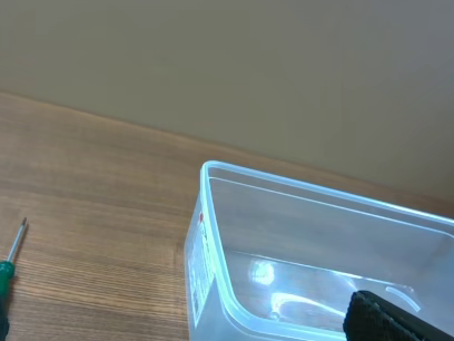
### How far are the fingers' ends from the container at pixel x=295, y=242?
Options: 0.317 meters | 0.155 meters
0.317 meters

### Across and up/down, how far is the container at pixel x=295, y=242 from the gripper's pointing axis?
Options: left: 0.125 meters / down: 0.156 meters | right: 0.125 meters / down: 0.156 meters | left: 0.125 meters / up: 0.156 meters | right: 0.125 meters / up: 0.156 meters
right: 0.125 meters / down: 0.156 meters

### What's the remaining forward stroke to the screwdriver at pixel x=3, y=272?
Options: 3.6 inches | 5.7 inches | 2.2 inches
5.7 inches

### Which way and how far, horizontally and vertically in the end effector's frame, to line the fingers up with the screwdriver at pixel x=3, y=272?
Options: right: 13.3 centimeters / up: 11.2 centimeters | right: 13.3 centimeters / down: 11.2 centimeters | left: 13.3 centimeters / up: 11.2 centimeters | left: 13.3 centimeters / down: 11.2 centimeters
left: 13.3 centimeters / down: 11.2 centimeters

